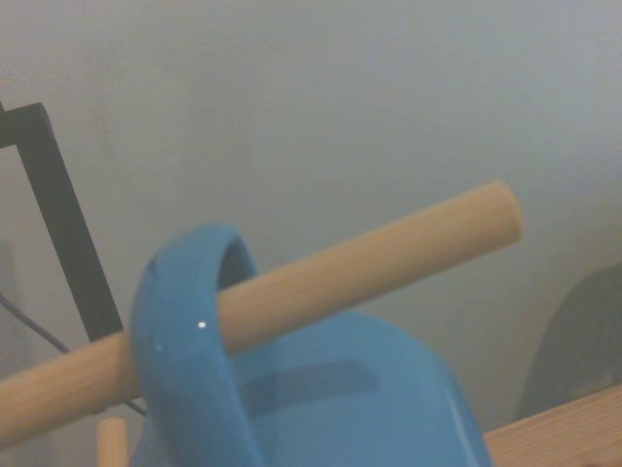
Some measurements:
(1) is the spot at pixel x=25, y=298 closer than 42 inches to the camera
Write 1 for yes and 0 for no.
Solution: 1
(2) I want to know how far the spot at pixel x=508, y=257 is from the camera. Give it in inches. Leave out the unit.
Solution: 30.5
(3) What is the distance between the camera and the spot at pixel x=177, y=75, in inches? Leave out the unit.
Solution: 22.0
